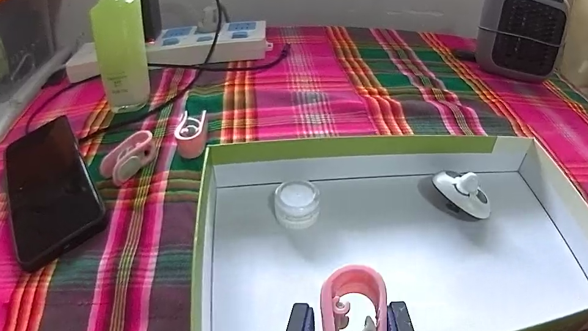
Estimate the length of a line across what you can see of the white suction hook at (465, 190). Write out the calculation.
Physical size ≈ 4.2 cm
Edges: (445, 170), (489, 215)
Size in pixels = √((489 - 445)² + (215 - 170)²) = 63 px
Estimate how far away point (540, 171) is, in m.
0.261
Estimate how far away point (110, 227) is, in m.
0.211
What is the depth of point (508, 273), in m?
0.217
